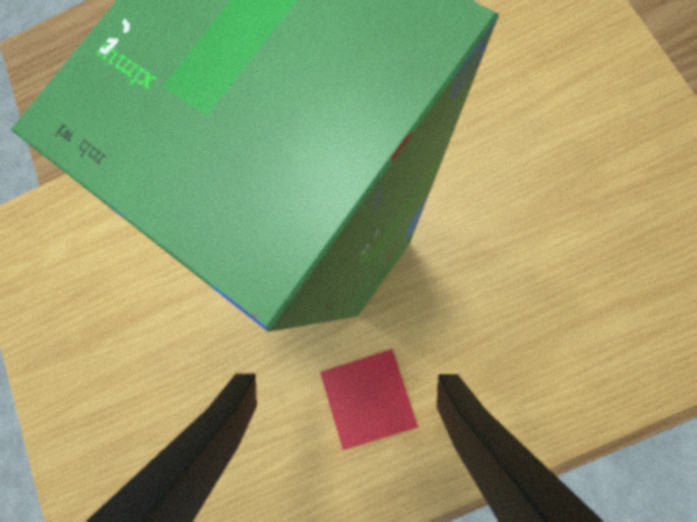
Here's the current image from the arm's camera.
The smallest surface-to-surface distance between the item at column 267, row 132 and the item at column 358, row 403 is 35 mm.
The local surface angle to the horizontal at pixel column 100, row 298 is 0 deg.
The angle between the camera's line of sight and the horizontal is 80 deg.
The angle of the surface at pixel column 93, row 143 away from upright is 90 deg.
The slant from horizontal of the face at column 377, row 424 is 0 deg.
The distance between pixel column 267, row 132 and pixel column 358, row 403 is 265 mm.
